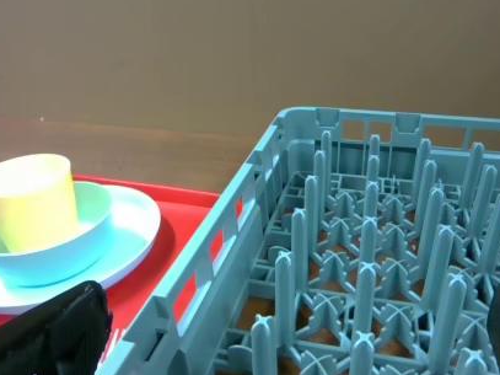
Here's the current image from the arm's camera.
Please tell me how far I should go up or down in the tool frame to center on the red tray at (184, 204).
For the arm to point straight at the red tray at (184, 204), its up/down shift in the gripper frame is 0.177 metres down.
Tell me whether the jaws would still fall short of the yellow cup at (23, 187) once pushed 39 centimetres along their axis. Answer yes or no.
No
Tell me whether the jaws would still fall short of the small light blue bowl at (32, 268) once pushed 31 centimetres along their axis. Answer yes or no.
No
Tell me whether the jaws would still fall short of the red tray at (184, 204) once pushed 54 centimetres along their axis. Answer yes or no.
No
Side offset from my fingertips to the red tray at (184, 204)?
Maybe 0.135 metres to the left.
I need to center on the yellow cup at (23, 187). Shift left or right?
For the yellow cup at (23, 187), it's left.
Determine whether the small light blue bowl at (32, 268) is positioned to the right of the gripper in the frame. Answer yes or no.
No
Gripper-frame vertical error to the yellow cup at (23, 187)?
The gripper's vertical error to the yellow cup at (23, 187), expressed in its own frame, is 0.090 metres down.
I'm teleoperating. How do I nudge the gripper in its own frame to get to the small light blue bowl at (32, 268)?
You'd move 0.214 metres to the left, 0.144 metres down and 0.178 metres forward.
